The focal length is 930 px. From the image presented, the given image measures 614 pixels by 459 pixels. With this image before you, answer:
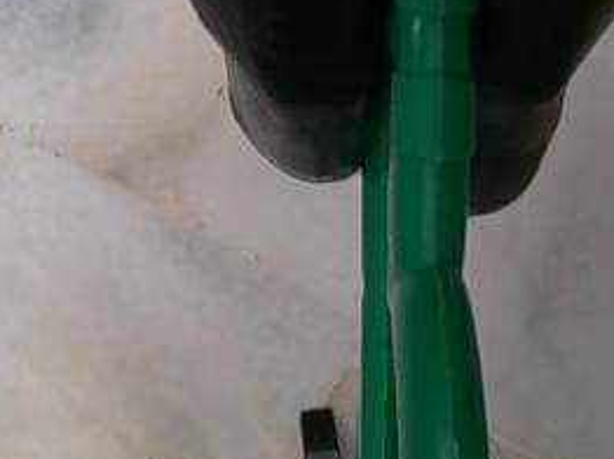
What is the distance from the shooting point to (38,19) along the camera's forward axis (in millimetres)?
608

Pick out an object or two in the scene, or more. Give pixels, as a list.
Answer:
- green plastic hanger (420, 443)

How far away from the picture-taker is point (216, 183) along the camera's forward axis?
611 millimetres

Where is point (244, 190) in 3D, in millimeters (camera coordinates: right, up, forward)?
(-40, 25, 610)

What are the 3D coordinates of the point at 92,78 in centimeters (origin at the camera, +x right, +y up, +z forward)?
(-13.7, 9.7, 60.9)

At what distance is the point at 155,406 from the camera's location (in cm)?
61.9

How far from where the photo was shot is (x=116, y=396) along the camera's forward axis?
2.033ft

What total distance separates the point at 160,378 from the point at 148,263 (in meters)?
0.076

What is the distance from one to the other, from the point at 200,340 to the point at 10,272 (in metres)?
0.130

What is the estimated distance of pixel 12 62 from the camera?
0.609 m

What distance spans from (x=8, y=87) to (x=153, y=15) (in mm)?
104

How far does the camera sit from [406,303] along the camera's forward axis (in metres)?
0.064

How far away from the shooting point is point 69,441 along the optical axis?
0.622 metres

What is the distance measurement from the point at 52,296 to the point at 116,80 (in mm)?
146

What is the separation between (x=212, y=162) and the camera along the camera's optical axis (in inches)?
24.01
